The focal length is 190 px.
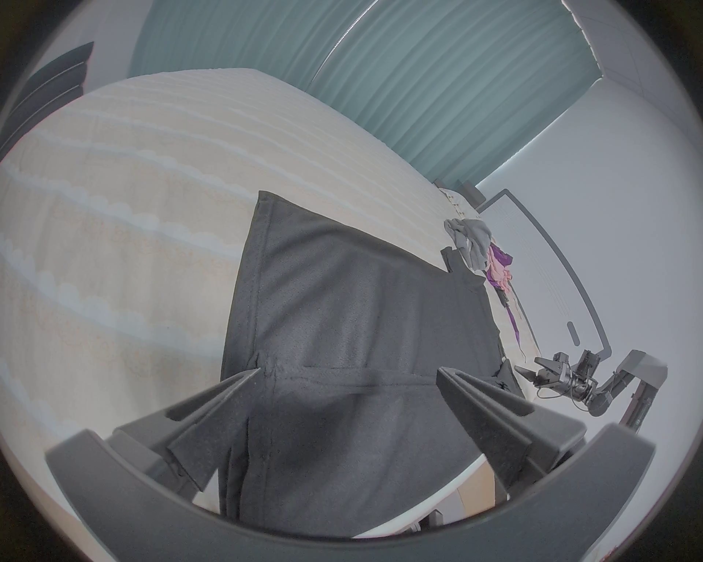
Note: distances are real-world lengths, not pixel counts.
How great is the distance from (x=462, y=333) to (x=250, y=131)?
0.49 m

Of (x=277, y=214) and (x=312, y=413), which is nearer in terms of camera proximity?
(x=312, y=413)

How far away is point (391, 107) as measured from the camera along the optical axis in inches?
42.37

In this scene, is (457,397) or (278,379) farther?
(278,379)

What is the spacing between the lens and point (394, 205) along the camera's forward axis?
420 mm

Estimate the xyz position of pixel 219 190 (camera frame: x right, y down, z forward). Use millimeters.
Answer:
(-130, -90, 155)

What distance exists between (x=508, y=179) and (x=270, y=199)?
6.823ft

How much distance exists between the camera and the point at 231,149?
7.58 inches

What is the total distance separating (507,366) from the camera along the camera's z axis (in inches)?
13.94

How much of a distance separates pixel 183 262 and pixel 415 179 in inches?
40.16

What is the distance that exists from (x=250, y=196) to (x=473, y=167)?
82.69 inches

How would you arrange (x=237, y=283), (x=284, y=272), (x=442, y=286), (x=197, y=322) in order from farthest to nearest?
1. (x=442, y=286)
2. (x=284, y=272)
3. (x=237, y=283)
4. (x=197, y=322)

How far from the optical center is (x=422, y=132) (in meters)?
1.24

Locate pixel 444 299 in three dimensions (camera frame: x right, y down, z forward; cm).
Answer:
(16.4, 3.2, 31.2)

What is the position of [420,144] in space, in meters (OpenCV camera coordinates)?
(0.581, -1.136, 1.321)

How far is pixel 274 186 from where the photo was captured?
20.5cm

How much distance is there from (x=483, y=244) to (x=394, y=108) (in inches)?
49.84

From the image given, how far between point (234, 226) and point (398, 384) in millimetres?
207

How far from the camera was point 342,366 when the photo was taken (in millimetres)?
141

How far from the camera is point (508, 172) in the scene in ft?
4.30

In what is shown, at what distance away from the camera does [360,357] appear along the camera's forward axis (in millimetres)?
154

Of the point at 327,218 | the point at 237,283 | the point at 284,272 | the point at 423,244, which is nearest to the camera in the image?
the point at 237,283
